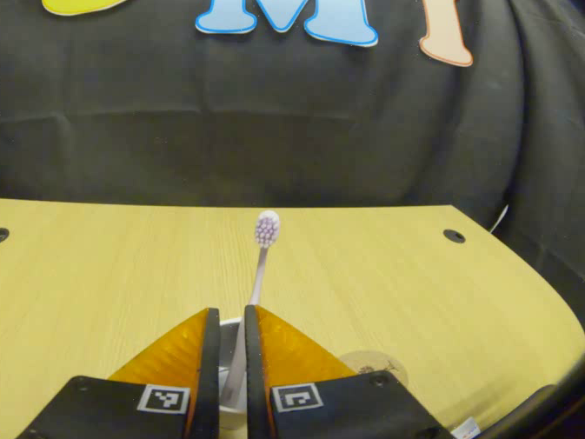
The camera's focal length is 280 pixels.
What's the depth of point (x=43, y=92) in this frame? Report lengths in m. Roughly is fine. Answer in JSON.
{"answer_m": 0.42}
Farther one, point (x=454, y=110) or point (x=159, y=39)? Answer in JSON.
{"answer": "point (x=454, y=110)"}
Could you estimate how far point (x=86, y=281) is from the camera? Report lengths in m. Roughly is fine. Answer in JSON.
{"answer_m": 0.29}
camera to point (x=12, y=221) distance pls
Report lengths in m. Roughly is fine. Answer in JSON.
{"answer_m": 0.34}
